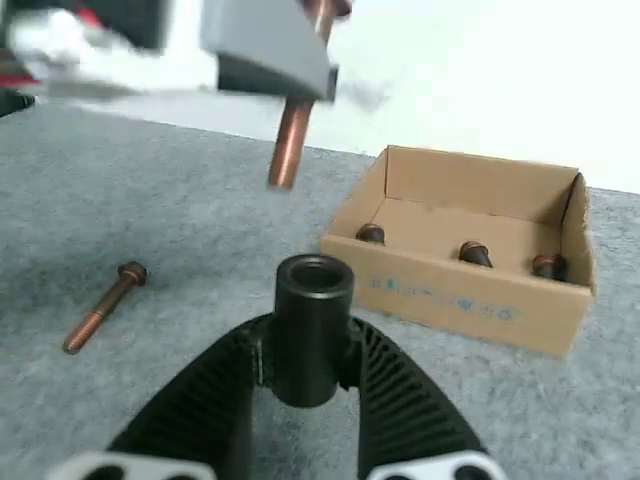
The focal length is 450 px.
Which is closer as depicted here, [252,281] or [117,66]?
[117,66]

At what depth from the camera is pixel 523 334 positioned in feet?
0.846

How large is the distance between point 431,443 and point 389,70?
42.1 cm

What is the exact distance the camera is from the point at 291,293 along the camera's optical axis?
105mm

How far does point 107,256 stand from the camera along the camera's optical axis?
1.142 feet

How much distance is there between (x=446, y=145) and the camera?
46.3cm

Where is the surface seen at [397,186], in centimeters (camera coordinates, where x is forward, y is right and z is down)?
(40.5, 5.9, -4.9)

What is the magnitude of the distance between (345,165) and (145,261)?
227mm

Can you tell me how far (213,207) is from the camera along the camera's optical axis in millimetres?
409

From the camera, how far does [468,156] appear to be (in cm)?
36.9

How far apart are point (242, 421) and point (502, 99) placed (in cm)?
40.9

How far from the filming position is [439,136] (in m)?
0.461

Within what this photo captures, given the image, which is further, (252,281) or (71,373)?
(252,281)

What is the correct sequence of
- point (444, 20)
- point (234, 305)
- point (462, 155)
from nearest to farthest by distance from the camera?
point (234, 305)
point (462, 155)
point (444, 20)

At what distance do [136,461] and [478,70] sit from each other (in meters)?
0.425

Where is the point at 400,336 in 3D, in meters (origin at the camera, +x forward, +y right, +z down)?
(0.276, 0.042, 0.059)

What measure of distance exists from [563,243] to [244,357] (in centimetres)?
30.5

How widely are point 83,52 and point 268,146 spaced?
441 mm

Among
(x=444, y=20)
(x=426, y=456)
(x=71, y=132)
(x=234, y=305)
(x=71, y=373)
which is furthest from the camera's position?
(x=71, y=132)

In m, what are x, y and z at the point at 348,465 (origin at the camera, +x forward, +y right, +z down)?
(0.210, 0.008, 0.104)

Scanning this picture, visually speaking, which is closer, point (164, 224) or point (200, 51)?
point (200, 51)

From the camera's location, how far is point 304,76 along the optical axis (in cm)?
11.7

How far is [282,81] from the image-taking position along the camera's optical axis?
11.4 centimetres
